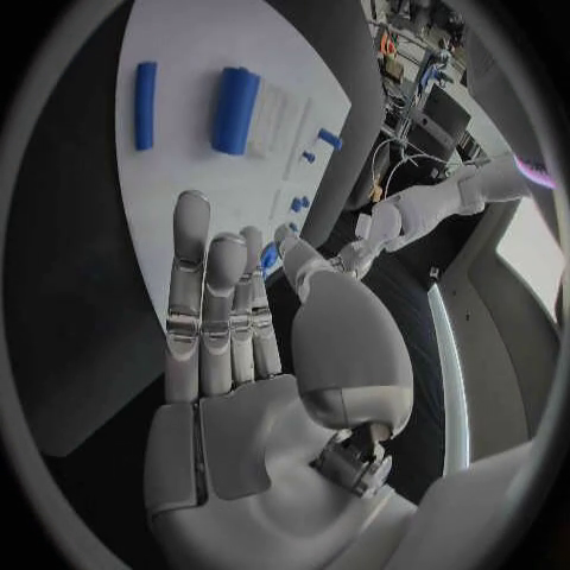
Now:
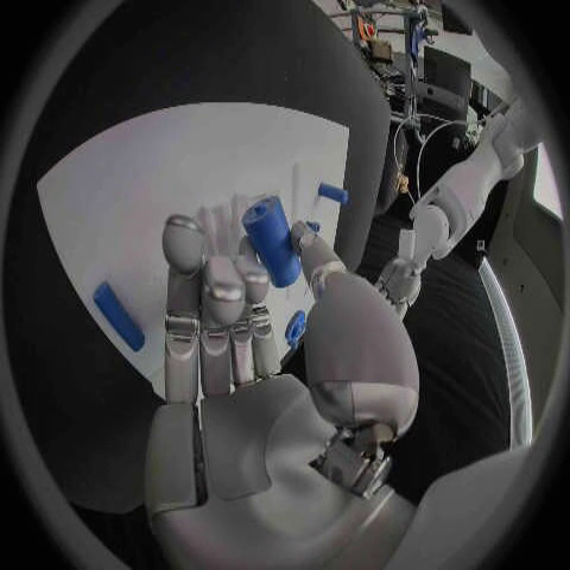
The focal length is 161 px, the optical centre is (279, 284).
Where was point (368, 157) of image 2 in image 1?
[357, 141]
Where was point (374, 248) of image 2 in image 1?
[337, 240]
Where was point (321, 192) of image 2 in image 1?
[320, 136]
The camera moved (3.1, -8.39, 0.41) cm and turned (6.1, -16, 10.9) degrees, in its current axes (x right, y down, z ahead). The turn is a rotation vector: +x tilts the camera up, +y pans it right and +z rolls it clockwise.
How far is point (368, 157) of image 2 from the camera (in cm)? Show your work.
In image 1: (357, 141)
Lens distortion: too large to triangulate
Depth by eye ≈ 33.8 cm
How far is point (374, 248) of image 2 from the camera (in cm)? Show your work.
In image 1: (337, 240)
Lens distortion: too large to triangulate
Depth by eye ≈ 158.0 cm
